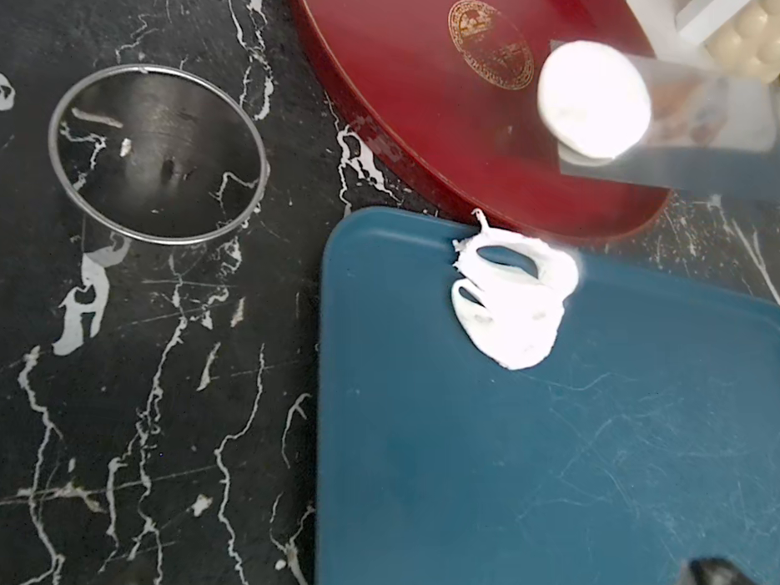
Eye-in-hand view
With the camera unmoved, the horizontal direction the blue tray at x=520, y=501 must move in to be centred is left.
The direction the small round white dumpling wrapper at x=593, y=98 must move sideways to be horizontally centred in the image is left.
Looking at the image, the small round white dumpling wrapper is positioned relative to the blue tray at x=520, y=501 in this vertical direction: up.
